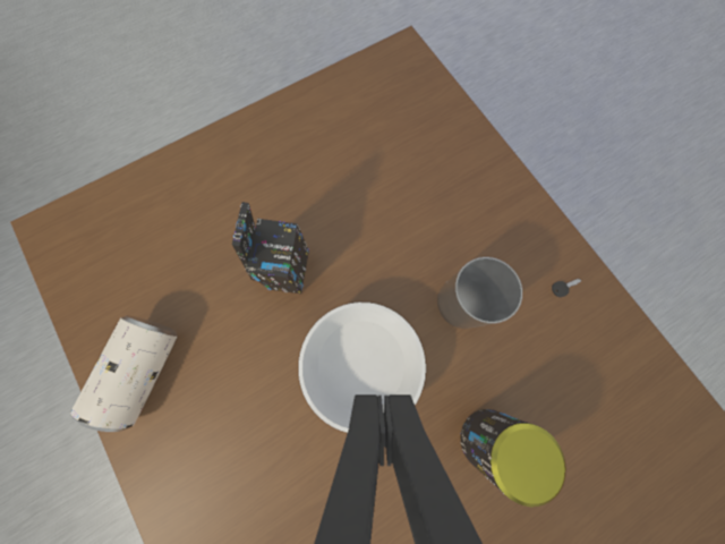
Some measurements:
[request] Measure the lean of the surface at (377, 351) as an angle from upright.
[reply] 90 deg
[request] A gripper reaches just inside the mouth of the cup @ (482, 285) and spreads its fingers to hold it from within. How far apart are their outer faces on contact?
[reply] 7cm
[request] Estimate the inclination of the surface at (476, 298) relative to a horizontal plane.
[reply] 0 deg
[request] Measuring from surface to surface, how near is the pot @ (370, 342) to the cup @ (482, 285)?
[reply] 5cm
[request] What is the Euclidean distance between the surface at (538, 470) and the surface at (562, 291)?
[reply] 25cm
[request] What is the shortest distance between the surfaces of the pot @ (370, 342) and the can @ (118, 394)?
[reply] 17cm
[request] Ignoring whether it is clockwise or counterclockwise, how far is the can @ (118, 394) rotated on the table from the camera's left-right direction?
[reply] 70 deg
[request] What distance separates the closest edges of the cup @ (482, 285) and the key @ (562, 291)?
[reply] 9cm
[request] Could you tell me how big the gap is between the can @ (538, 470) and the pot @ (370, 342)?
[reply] 8cm
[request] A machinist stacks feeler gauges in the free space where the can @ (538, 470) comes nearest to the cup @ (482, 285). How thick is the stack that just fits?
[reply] 10cm
